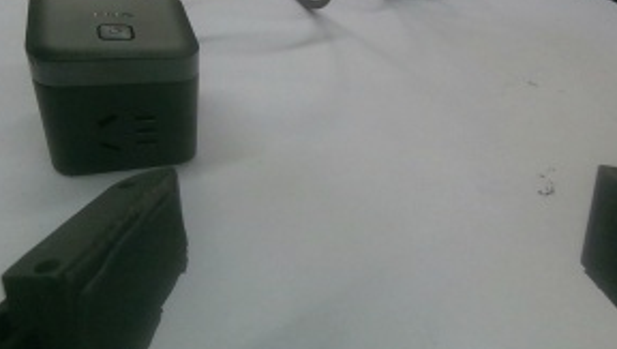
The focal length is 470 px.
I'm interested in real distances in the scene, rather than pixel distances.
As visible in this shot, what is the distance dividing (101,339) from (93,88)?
135 millimetres

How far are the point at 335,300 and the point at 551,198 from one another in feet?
0.478

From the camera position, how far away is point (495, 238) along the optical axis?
21.9 cm

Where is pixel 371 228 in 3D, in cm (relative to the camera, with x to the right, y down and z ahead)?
(2.9, 2.4, 21.1)

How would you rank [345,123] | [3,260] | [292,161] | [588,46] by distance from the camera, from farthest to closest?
1. [588,46]
2. [345,123]
3. [292,161]
4. [3,260]

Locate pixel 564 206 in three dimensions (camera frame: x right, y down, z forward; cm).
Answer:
(14.0, 1.8, 24.5)

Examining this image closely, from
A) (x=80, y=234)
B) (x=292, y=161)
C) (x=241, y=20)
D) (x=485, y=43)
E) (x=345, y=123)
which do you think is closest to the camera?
(x=80, y=234)

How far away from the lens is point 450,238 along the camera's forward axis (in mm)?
214

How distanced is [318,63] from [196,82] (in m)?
0.133

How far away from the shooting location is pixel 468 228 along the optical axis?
8.71 inches

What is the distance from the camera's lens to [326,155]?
0.243 metres

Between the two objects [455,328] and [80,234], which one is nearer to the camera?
[80,234]

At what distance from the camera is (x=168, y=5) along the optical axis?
0.685ft

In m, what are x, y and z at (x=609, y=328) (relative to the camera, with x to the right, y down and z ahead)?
(0.128, 0.066, 0.191)

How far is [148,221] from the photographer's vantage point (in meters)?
0.078

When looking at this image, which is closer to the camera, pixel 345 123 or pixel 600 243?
pixel 600 243

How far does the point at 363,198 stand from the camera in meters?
0.223

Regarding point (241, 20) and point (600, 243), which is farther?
point (241, 20)

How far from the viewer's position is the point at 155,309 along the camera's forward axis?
8.0 cm

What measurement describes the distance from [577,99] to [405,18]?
6.08 inches

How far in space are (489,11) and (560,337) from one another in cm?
35.5

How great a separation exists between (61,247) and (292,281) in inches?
4.93

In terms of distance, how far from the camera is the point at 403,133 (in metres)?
0.269
